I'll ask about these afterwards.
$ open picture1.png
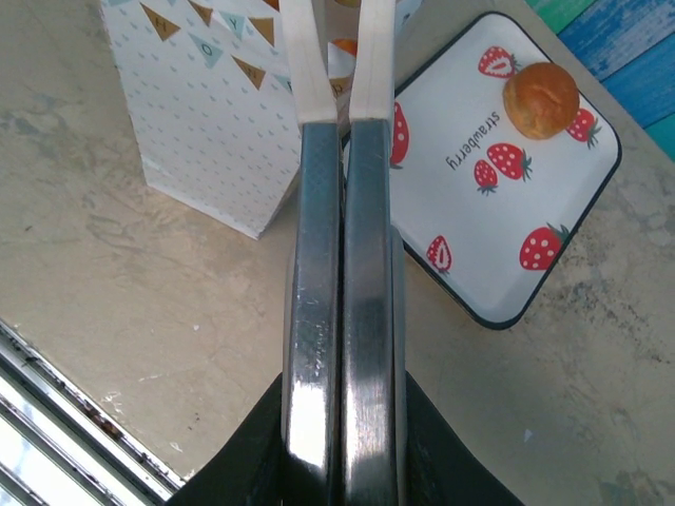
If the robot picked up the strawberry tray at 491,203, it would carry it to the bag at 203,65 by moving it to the left in the frame.
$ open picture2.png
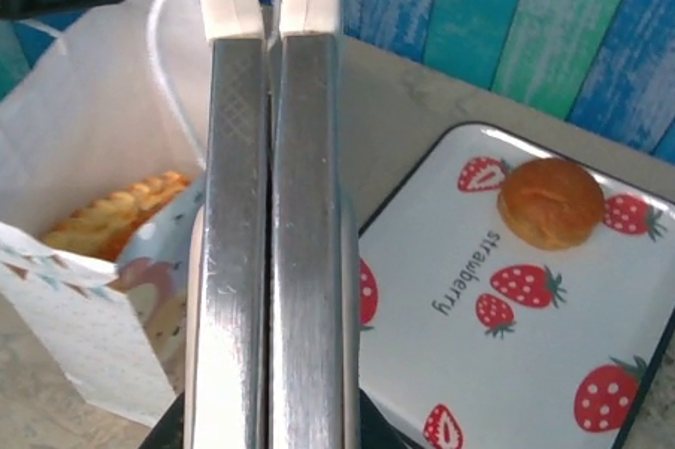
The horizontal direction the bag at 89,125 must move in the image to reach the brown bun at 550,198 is right.
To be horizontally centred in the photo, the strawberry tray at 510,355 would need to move left.
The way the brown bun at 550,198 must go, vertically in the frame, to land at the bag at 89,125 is up.
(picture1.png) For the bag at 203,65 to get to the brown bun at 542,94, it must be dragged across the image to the right.
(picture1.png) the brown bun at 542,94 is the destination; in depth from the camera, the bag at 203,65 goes farther
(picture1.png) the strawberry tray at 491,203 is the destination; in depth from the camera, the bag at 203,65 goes farther
